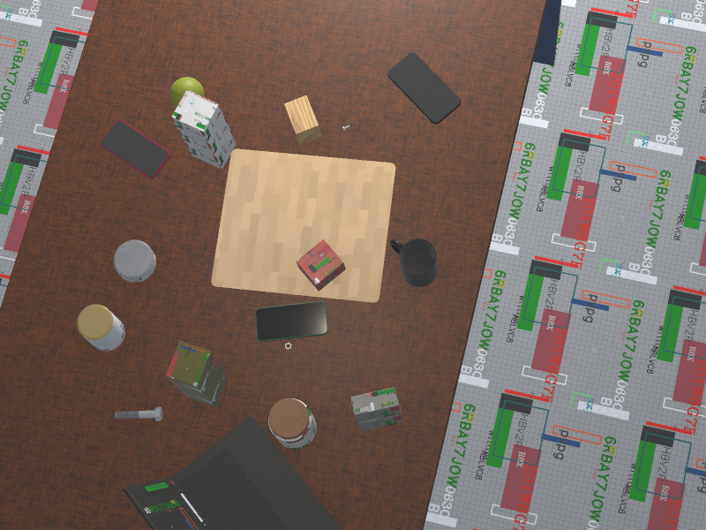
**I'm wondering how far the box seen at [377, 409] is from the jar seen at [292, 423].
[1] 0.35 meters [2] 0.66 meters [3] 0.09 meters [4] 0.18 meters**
4

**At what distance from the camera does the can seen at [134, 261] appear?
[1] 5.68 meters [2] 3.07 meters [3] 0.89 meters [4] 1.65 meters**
2

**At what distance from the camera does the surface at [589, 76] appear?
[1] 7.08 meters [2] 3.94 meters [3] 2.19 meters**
2

